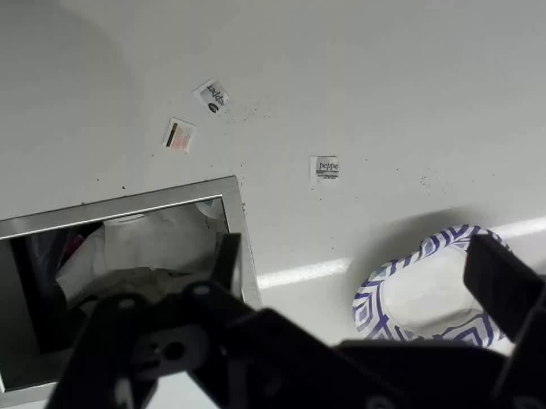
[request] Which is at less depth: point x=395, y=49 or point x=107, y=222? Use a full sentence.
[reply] When point x=395, y=49 and point x=107, y=222 are compared by distance to the camera, the closer is point x=395, y=49.
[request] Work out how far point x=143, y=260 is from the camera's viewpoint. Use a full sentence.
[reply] The camera sees point x=143, y=260 at a depth of 23.3 in.
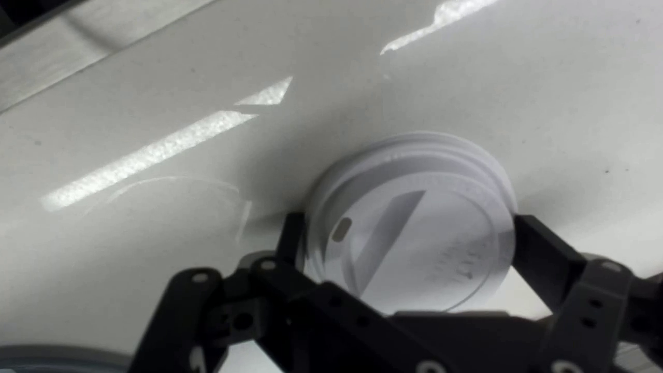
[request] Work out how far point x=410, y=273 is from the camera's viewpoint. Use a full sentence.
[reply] The camera sees point x=410, y=273 at a depth of 6.2 in.
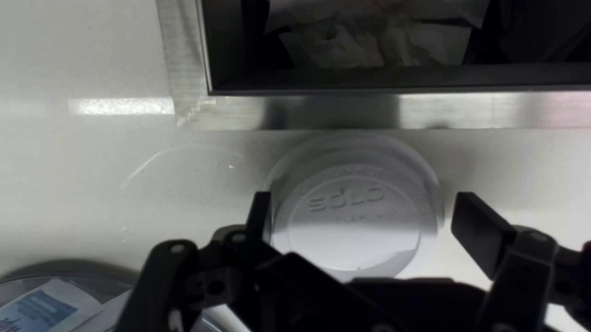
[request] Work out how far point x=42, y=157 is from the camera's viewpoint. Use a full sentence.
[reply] The camera sees point x=42, y=157 at a depth of 6.7 in.
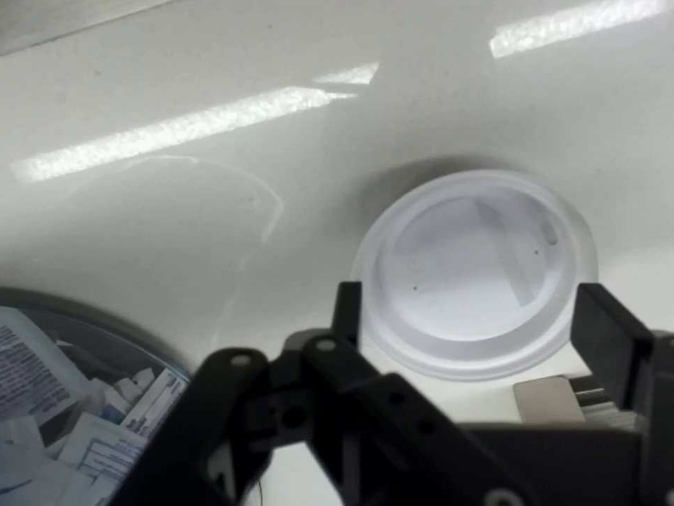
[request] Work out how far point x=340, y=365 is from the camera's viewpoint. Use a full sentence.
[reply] The camera sees point x=340, y=365 at a depth of 4.5 in.
